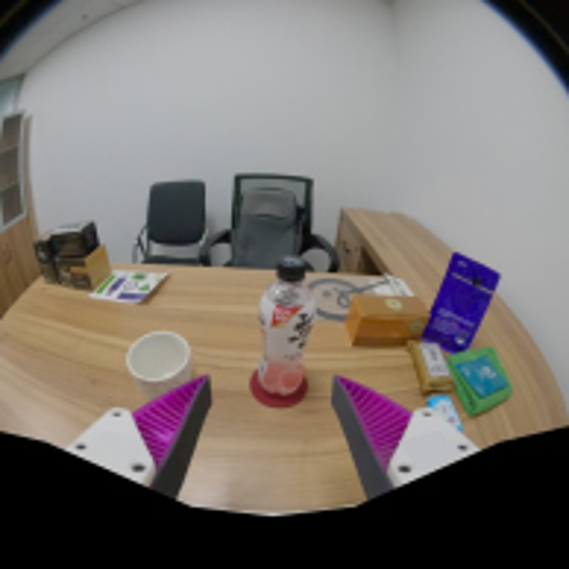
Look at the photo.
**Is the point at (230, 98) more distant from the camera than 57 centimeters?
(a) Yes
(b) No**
a

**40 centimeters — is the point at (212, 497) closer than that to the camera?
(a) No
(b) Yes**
b

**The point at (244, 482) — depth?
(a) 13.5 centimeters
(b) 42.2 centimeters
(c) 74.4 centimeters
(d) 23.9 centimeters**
d

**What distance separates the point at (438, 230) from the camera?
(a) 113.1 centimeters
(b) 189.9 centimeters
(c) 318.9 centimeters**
a

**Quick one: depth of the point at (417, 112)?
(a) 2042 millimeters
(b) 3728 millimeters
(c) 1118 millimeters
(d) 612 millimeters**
c

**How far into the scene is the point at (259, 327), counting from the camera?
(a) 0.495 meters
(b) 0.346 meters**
a

